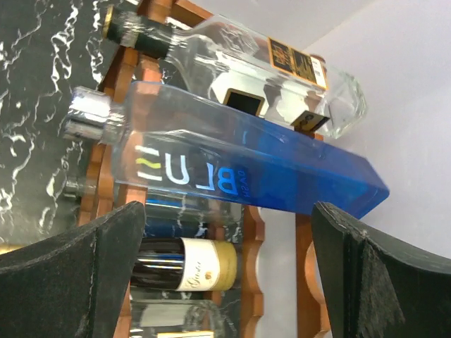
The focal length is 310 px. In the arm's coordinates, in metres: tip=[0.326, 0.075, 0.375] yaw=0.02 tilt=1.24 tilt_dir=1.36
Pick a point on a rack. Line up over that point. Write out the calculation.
Rack: pixel (124, 72)
Where the gripper would land: (94, 247)
Gap right in the image ≈ -0.015 m (measured parallel to the ground, though from here the point appears right of the landing spot)
Gap up in the image ≈ 0.197 m
Image right, in the arm's axes = (cos(yaw), sin(yaw)) = (cos(0.02), sin(0.02)) = (1.000, 0.020)
Image up, in the arm's axes = (-sin(yaw), cos(yaw)) = (-0.020, 1.000)
Move = gap right × image right + gap up × image up = -0.015 × (1.000, 0.020) + 0.197 × (-0.020, 1.000) = (-0.019, 0.197) m
Goal = tip + move = (0.326, 0.075) + (-0.019, 0.197) = (0.307, 0.272) m
Length of the move = √((-0.019)² + 0.197²) = 0.198 m
Already lined up (within 0.02 m)? 0.198 ≥ 0.02, so no
